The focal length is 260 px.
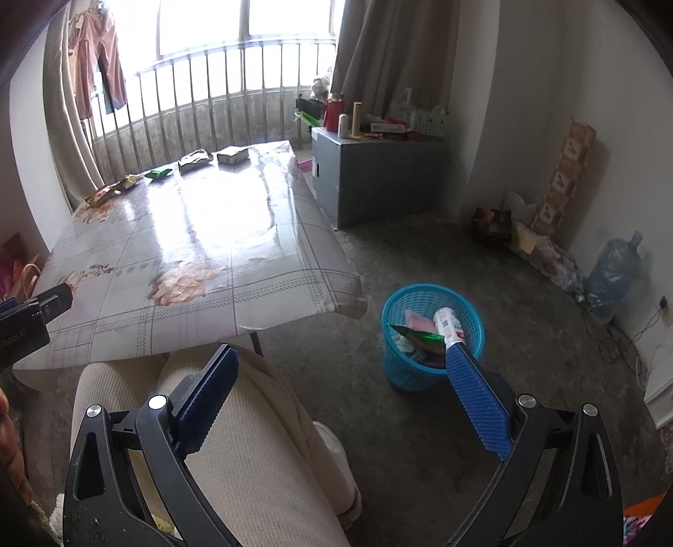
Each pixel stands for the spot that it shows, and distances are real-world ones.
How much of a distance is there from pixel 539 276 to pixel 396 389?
3.091 ft

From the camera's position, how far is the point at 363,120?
1018 mm

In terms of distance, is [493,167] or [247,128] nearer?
[493,167]

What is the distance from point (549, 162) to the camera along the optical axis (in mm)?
1059

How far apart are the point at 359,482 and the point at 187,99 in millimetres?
2468

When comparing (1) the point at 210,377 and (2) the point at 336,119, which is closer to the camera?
(1) the point at 210,377

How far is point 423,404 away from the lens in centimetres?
60.9

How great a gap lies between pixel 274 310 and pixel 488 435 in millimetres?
211

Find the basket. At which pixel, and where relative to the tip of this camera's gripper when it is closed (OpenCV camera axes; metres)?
(433, 336), offset (0.189, 0.090, 0.387)

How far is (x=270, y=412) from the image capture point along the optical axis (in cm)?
20.8

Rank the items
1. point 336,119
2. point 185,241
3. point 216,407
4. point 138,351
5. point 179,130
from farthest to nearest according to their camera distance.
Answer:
point 179,130
point 336,119
point 185,241
point 138,351
point 216,407

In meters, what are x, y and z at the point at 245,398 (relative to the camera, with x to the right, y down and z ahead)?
(-0.088, 0.109, 0.202)

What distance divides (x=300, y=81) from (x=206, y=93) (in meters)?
0.77

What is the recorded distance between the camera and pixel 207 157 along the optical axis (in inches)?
21.26

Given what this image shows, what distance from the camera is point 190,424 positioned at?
62 mm

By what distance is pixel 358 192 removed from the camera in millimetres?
1061

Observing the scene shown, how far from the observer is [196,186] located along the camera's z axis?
1.484ft

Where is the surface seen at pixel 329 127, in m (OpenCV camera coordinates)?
(-0.062, -0.675, 1.029)
